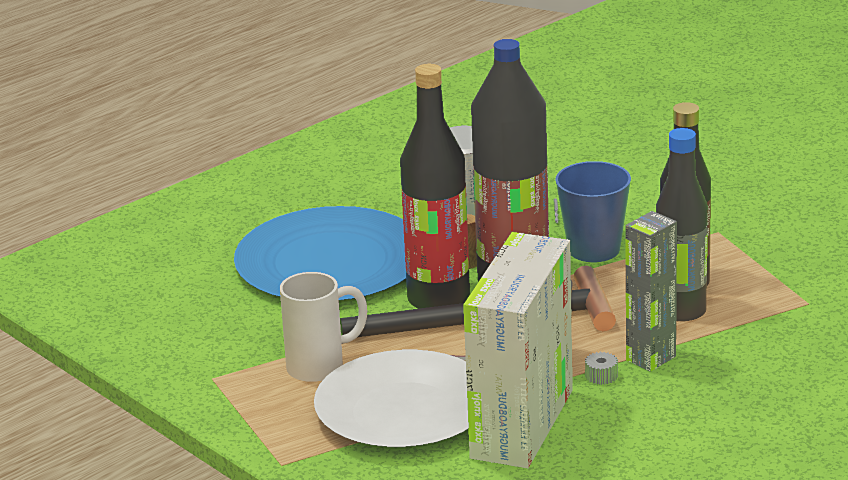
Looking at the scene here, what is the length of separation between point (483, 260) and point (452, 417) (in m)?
0.292

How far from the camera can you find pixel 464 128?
3213mm

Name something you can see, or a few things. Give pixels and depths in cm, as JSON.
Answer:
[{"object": "bottle", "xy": [691, 224], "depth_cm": 293.1}]

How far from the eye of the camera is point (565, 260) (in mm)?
2771

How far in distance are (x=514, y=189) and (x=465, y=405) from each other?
0.294 m

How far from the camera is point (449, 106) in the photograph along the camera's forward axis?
11.543 feet

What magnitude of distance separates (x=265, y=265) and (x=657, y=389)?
54.7 cm

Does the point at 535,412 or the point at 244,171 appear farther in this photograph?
the point at 244,171

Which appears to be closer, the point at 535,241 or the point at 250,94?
the point at 535,241

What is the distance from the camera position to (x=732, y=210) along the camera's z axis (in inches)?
126.96

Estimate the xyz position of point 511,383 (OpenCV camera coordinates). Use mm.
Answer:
(92, 151, 2694)

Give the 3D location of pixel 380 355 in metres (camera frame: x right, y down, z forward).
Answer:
(-0.050, 0.132, 2.917)

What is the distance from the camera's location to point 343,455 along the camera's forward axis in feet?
9.123

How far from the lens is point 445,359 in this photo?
2906 millimetres

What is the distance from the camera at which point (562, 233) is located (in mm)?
3192

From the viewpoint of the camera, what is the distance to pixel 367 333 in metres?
2.982

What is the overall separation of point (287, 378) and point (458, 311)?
222mm

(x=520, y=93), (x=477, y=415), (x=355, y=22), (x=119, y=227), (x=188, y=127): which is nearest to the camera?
(x=477, y=415)
